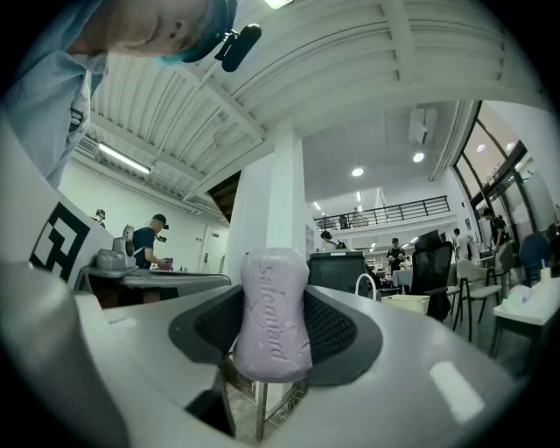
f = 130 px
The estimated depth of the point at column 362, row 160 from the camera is 445.8 centimeters.
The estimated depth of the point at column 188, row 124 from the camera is 143.7 centimeters.
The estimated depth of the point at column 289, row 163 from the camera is 109.3 centimeters.
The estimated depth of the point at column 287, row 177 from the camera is 105.0 centimeters.
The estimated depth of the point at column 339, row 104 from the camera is 102.5 centimeters.
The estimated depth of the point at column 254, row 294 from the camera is 8.0 centimeters.
